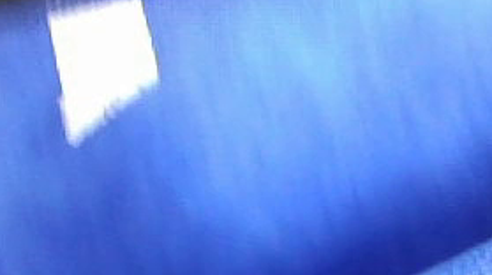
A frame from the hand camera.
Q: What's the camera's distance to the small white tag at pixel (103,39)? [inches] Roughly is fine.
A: Around 9 inches
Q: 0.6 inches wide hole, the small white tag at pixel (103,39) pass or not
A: No
